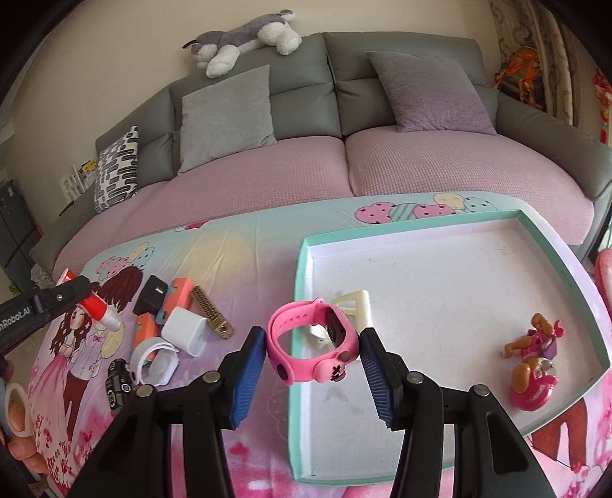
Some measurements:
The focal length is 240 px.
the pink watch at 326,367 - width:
0.045 metres.
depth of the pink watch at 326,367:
0.100 metres.
